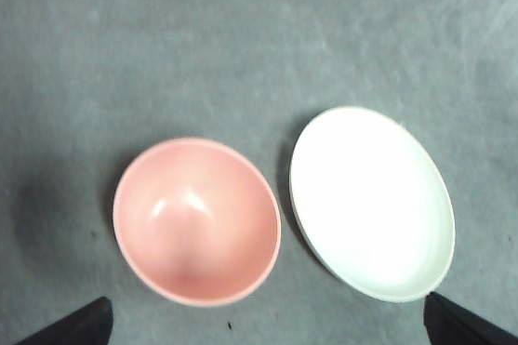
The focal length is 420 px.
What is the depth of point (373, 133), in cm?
46.4
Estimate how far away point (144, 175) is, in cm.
30.2
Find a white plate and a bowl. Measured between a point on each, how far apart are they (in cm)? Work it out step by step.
White plate: pixel (373, 211), depth ≈ 44.0 cm
Bowl: pixel (195, 214), depth ≈ 35.0 cm
Gap in the image plane ≈ 16.9 cm
Depth gap = 44.0 - 35.0 = 9.0 cm
Total distance = sqrt(gap in the image plane^2 + depth gap^2) = sqrt(16.9^2 + 9.0^2) = 19.1 cm
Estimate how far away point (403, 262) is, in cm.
43.2
